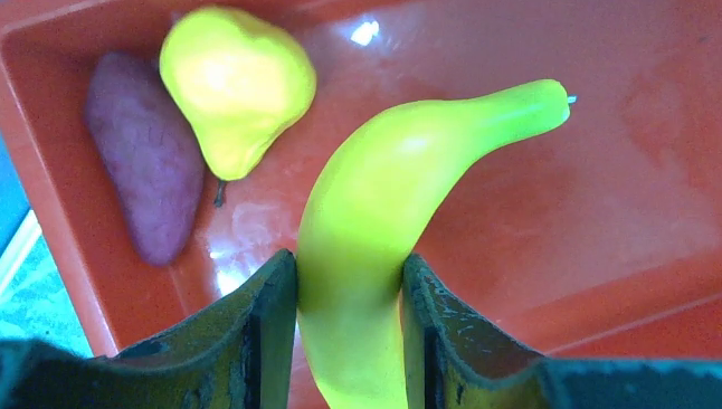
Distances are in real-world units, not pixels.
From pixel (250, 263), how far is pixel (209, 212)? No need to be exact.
Roughly 4 centimetres.
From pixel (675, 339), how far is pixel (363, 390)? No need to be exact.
Roughly 25 centimetres.
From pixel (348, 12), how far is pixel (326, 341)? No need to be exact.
Roughly 21 centimetres.
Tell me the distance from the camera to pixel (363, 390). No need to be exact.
Roughly 14 centimetres.
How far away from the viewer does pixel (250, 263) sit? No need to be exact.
I'd estimate 30 centimetres.
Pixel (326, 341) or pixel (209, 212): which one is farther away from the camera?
Pixel (209, 212) is more distant.
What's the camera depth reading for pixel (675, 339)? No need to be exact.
Around 30 centimetres.
